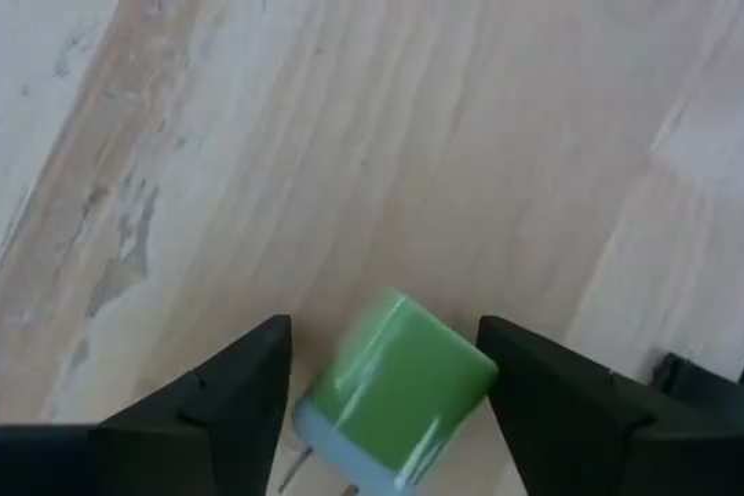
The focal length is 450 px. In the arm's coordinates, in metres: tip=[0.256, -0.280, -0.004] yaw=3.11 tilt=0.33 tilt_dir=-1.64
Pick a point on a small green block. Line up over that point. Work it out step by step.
Small green block: at (397, 386)
Going straight down, the gripper lands at: (383, 330)
Offset right in the picture ≈ 0.000 m
Offset up in the picture ≈ -0.005 m
Picture right, in the arm's axes = (cos(yaw), sin(yaw)) = (cos(3.11), sin(3.11)) = (-1.000, 0.032)
Picture up, in the arm's axes = (-sin(yaw), cos(yaw)) = (-0.032, -1.000)
Move = offset right × picture right + offset up × picture up = 0.000 × (-1.000, 0.032) + (-0.005) × (-0.032, -1.000) = (0.000, 0.005) m
Goal = tip + move = (0.256, -0.280) + (0.000, 0.005) = (0.256, -0.275) m
Distance to move = √(0.000² + 0.005²) = 0.005 m
Lined up before moving (within 0.02 m)? 0.005 < 0.02, so yes
